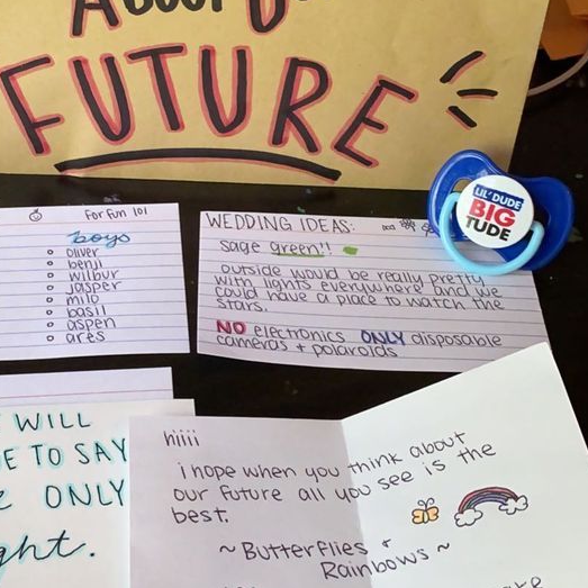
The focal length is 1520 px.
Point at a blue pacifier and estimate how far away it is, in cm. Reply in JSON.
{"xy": [498, 214], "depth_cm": 57.9}
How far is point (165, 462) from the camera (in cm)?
51.7
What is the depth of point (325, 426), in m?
0.53
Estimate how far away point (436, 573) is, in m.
0.49
